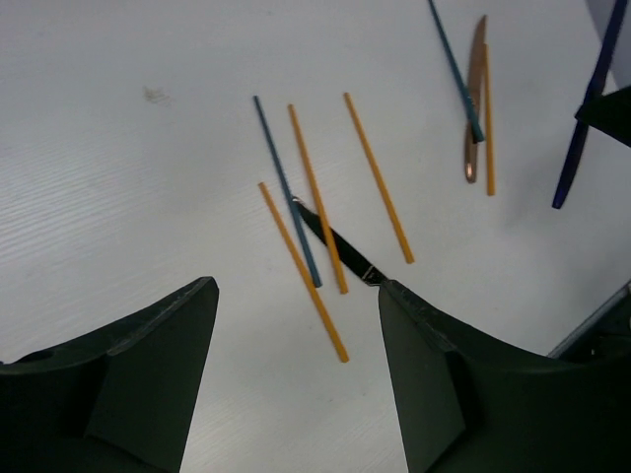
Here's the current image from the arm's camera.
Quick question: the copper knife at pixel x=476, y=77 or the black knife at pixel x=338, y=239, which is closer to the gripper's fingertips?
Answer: black knife
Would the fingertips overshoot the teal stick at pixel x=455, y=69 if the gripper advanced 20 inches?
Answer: yes
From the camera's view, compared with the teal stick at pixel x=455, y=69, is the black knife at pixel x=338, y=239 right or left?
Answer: left
